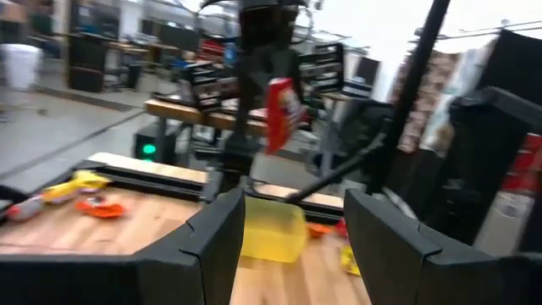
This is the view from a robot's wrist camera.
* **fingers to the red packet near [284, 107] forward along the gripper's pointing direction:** 16.0 centimeters
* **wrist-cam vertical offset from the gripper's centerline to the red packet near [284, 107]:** up by 1.0 centimeters
